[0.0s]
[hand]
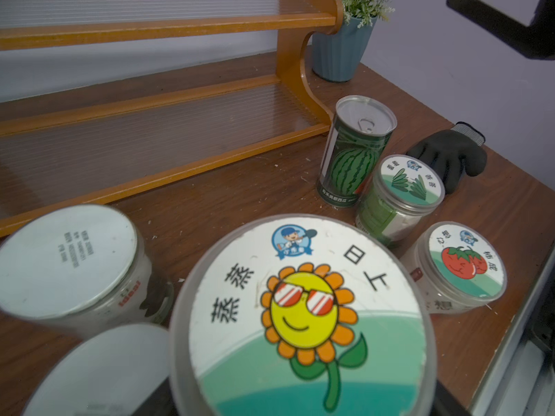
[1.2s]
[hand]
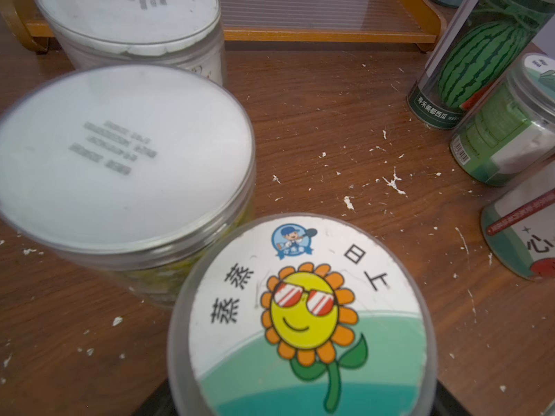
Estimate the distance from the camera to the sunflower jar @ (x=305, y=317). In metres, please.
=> It's about 0.064 m away.
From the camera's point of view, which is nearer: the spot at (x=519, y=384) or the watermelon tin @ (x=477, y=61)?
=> I'd say the spot at (x=519, y=384).
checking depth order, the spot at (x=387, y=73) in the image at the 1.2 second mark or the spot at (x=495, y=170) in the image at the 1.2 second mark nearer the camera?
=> The spot at (x=495, y=170) in the image at the 1.2 second mark is closer.
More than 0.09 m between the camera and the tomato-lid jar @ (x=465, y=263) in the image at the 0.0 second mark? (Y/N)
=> Y.
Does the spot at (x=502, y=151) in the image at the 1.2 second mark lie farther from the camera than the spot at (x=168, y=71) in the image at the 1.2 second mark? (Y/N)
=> Y.
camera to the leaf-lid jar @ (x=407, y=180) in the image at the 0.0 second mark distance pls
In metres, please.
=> The leaf-lid jar @ (x=407, y=180) in the image at the 0.0 second mark sits about 0.266 m away.
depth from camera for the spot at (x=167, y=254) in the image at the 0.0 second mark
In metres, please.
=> I'd estimate 0.278 m.
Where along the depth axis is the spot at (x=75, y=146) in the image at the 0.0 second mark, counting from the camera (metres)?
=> It's roughly 0.358 m from the lens.
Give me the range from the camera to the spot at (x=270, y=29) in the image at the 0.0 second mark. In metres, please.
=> Somewhere near 0.308 m.
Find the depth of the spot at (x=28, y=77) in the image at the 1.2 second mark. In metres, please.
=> The spot at (x=28, y=77) in the image at the 1.2 second mark sits about 0.237 m away.
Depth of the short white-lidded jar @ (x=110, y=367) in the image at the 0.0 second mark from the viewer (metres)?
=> It's about 0.132 m away.
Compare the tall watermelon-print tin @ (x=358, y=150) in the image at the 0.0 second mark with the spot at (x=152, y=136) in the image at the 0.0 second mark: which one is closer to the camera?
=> The tall watermelon-print tin @ (x=358, y=150) in the image at the 0.0 second mark is nearer the lens.
